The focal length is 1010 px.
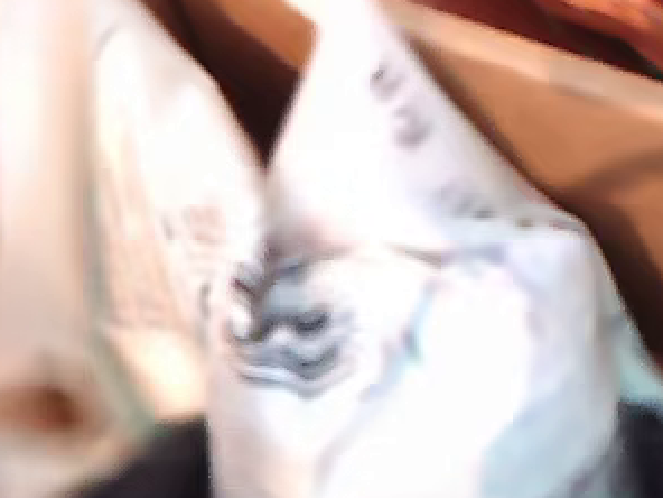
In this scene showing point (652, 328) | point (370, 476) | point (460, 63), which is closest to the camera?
point (370, 476)

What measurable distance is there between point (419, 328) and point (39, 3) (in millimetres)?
65

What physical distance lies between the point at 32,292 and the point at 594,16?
0.341ft

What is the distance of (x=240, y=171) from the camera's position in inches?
4.35

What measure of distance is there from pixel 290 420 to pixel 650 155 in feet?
0.179

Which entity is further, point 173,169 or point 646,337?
point 646,337

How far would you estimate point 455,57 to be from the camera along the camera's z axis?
12.3 centimetres

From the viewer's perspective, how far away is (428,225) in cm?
10.8

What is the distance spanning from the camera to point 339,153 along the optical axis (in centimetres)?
10.9

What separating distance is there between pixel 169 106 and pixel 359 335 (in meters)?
0.037

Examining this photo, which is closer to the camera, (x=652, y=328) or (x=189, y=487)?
(x=189, y=487)

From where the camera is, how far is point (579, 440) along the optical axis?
10.7 centimetres

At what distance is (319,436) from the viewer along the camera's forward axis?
0.318 feet

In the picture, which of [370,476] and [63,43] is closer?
[370,476]

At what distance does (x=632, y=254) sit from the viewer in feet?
0.462

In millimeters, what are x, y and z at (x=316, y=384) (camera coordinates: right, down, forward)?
(-1, 13, 98)

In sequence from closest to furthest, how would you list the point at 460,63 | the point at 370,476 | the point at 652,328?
the point at 370,476, the point at 460,63, the point at 652,328

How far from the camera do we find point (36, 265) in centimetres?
11.9

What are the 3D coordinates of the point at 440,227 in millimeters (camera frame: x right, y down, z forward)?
(12, -2, 109)

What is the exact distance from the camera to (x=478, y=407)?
10.1 centimetres

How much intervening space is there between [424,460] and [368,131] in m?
0.036

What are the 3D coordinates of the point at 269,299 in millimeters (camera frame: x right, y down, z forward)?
(-6, 5, 102)
